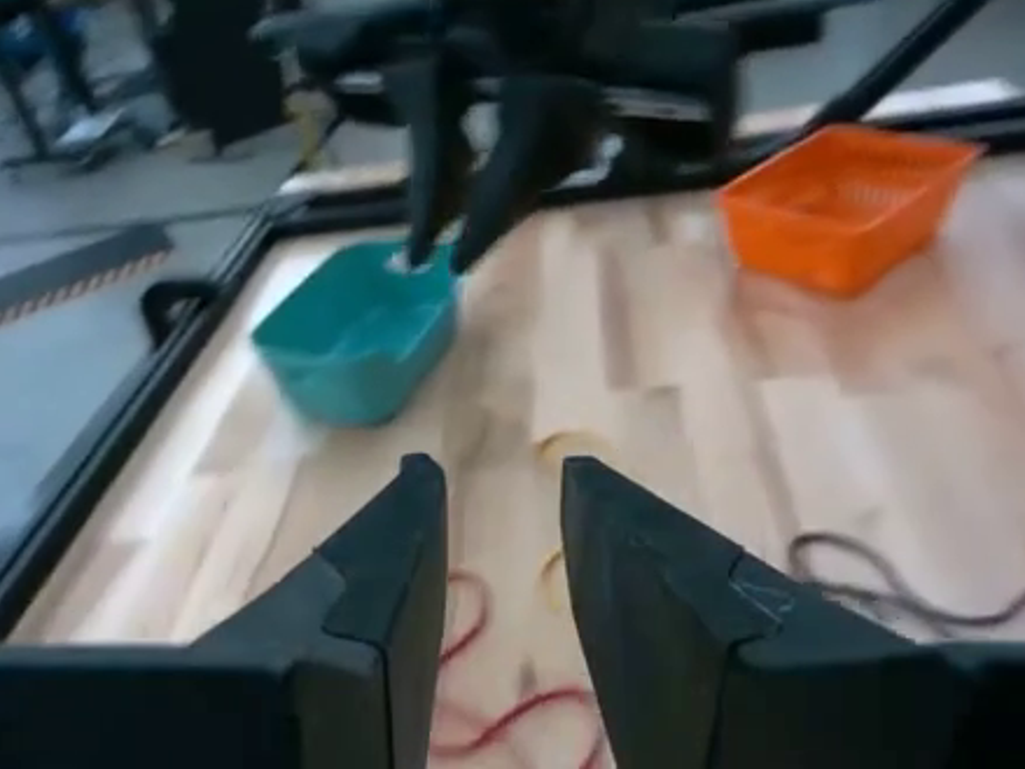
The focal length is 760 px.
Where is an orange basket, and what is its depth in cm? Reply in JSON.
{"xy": [841, 174], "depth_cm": 60.0}
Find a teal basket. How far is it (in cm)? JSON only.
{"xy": [391, 309], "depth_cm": 59.7}
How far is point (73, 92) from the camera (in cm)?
473.4
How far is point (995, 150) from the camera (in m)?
0.629
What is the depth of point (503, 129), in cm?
29.1
